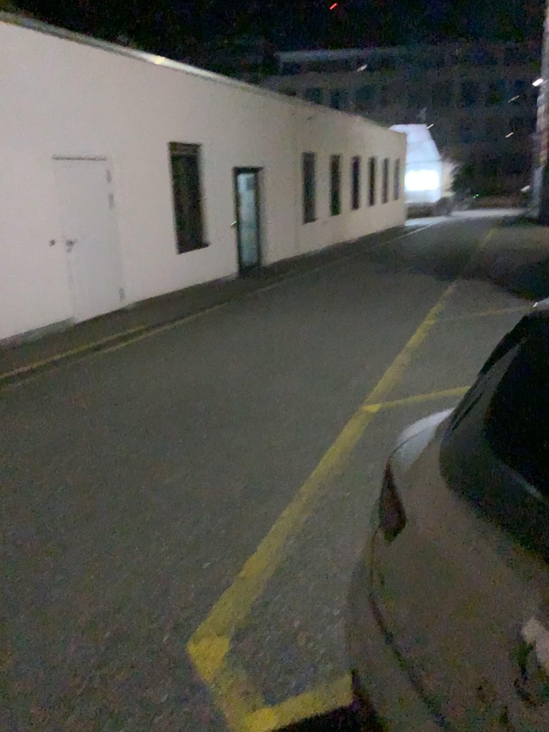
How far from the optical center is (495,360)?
132cm

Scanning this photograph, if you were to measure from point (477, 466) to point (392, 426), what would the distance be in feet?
10.4

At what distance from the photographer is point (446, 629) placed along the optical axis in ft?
3.25

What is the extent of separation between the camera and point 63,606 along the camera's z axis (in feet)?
8.01

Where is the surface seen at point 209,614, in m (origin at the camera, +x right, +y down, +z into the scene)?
(-0.25, 0.99, 2.36)

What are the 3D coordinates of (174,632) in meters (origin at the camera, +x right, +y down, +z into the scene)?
(-0.37, 1.02, 2.27)

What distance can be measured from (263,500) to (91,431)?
1678 mm

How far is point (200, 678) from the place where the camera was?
2039mm

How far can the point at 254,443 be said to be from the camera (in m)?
4.09

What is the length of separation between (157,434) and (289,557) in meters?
1.83

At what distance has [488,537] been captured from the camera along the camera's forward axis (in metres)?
1.00

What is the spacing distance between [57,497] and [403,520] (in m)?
2.64

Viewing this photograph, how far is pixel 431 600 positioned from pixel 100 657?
1.55 meters

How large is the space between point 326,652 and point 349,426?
90.5 inches

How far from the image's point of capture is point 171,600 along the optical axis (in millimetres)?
2451

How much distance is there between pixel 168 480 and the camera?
3535 millimetres

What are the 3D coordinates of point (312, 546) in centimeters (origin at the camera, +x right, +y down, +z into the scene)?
(18, 87, 282)

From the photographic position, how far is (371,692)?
3.84 ft
